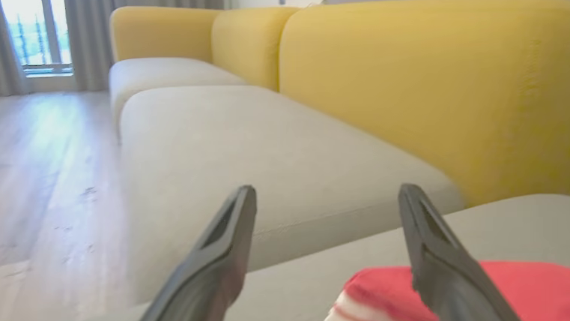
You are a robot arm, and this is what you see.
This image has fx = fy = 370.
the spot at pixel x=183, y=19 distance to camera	249.4 centimetres
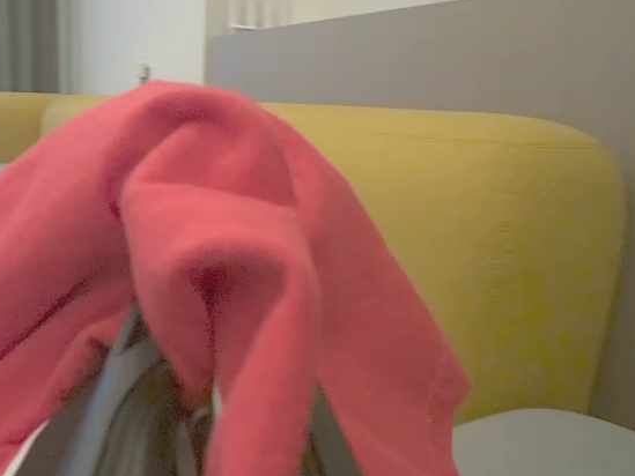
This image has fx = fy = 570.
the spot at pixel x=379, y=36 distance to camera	126.5 centimetres
